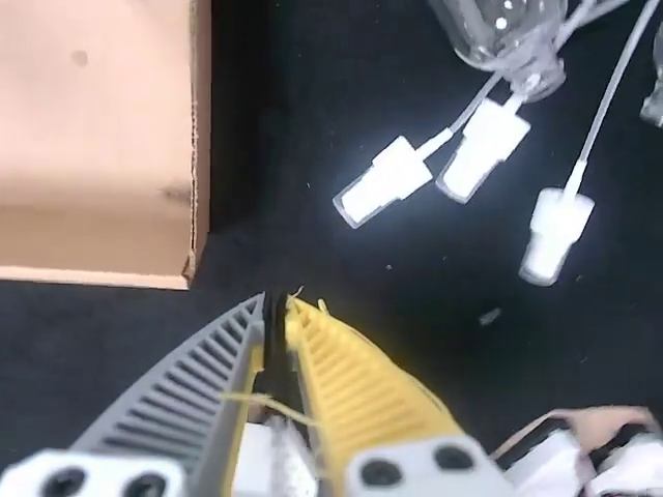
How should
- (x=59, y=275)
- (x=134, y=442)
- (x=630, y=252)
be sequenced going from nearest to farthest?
(x=134, y=442)
(x=59, y=275)
(x=630, y=252)

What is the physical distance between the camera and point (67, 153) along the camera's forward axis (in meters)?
0.213

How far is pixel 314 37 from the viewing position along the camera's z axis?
199mm

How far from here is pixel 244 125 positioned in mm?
212

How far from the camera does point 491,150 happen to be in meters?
0.218

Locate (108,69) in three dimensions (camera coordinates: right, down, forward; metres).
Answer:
(-0.089, -0.073, 0.200)

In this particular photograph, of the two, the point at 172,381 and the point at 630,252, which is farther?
the point at 630,252

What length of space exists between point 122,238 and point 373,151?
123 mm

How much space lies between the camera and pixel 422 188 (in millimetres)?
224

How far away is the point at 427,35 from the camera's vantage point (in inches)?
7.86

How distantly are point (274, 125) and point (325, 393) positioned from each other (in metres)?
0.143

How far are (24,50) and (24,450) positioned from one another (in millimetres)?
229

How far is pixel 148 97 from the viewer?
8.06 inches

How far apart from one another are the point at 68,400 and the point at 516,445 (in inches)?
10.43

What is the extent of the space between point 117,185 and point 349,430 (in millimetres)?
175

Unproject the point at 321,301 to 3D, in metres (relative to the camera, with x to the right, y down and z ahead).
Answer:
(0.001, 0.031, 0.246)

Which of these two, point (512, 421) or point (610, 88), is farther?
point (512, 421)

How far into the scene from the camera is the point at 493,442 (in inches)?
11.27

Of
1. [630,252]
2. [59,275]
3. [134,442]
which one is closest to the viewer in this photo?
[134,442]

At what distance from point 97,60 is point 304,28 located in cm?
8.7

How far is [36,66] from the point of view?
0.198 metres

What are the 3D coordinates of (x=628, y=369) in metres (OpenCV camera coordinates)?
(0.176, 0.072, 0.268)
